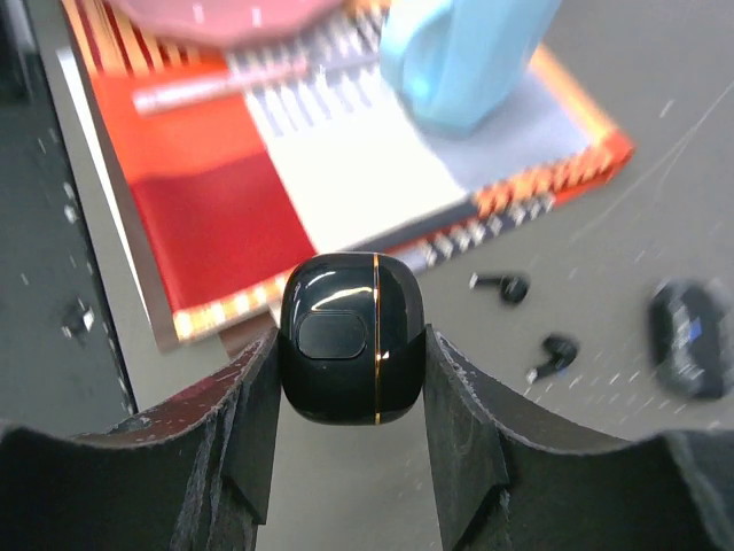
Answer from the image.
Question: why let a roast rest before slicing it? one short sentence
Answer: Resting helps the meat hold on to its juices when it's cut.

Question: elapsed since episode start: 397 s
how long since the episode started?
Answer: 397 seconds

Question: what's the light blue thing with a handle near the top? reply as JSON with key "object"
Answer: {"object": "mug"}

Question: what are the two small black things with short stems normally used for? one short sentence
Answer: They're earbuds, used for listening to audio.

Question: What's the depth to the spot at pixel (389, 361)?
Answer: ~5 inches

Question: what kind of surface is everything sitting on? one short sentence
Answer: A smooth grey surface, partly covered by a colourful patterned mat or cloth.

Question: From the camera's viewpoint, is the glossy black charging case @ (344, 327) closer in than the spot at pixel (0, 304)?
Answer: Yes

